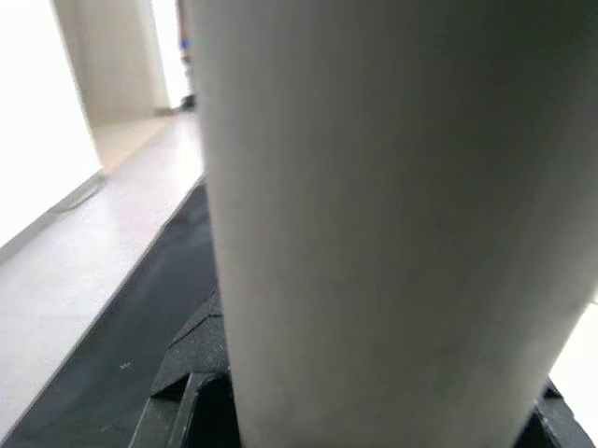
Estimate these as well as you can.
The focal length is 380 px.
Q: Could you estimate how much farther the point at (91,378) is from the camera than the point at (533,80) in inches?
A: about 6.5 in
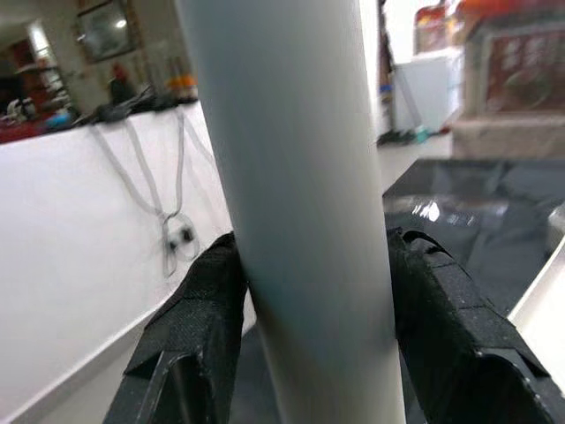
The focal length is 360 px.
Q: Could you estimate how much farther the point at (493,48) is from the camera than the point at (243,160) in inches?
A: about 29.7 in
